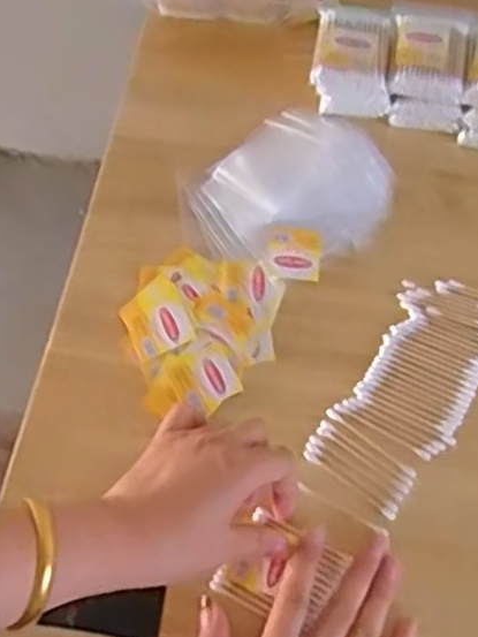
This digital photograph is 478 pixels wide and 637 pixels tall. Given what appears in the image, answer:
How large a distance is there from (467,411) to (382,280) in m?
0.116

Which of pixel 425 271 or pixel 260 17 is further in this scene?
pixel 260 17

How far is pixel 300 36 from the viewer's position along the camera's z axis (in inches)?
27.86

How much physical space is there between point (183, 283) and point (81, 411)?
0.120 m

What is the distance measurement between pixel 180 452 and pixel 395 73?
13.21 inches

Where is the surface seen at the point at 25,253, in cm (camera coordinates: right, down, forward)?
(-31.8, -9.7, 120.6)

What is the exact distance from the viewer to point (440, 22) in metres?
0.627

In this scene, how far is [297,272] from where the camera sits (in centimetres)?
60.8

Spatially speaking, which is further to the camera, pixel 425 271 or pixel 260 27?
pixel 260 27

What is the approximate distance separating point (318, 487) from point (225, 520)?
8.5 cm

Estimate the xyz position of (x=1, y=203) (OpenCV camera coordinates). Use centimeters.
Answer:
(-37.0, -18.1, 125.7)

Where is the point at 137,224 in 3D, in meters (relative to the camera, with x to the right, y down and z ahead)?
(-0.081, -0.076, 0.641)

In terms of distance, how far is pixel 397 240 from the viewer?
0.615m

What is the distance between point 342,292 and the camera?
60.2 cm

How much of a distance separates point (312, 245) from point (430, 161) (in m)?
0.127

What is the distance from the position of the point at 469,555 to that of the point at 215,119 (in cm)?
39.8

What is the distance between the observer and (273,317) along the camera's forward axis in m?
0.595

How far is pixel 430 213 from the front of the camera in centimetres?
62.4

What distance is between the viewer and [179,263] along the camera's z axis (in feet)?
2.025

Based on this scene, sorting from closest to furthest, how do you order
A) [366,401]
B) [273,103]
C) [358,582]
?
[358,582] → [366,401] → [273,103]

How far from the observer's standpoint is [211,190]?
0.645 meters

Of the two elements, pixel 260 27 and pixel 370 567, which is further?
pixel 260 27

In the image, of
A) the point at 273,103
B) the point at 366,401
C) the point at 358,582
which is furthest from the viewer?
the point at 273,103
